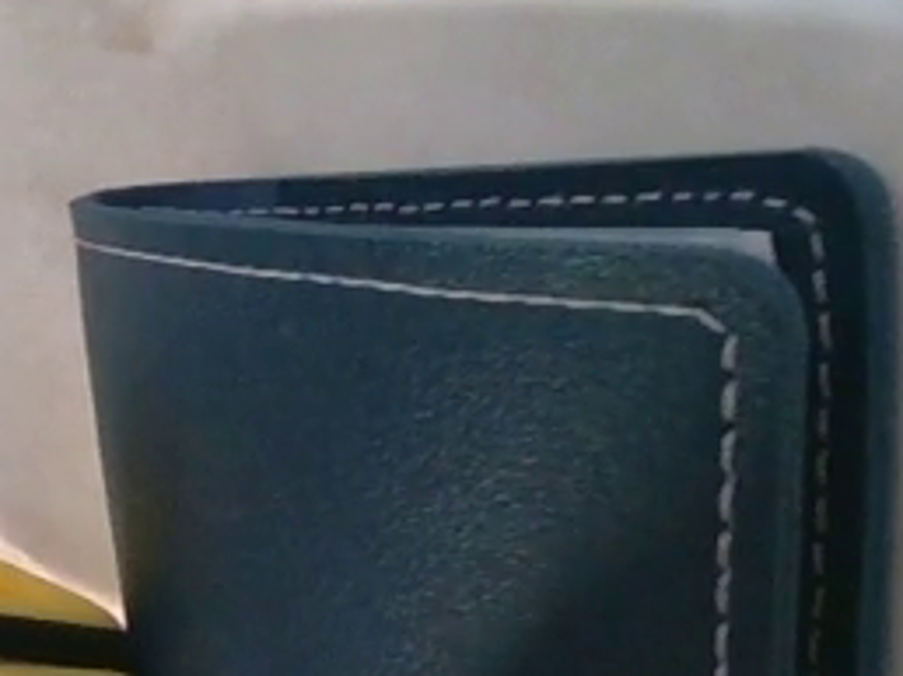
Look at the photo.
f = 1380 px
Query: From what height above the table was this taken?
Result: 8.2 cm.
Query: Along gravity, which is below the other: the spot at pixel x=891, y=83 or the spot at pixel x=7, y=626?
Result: The spot at pixel x=891, y=83.
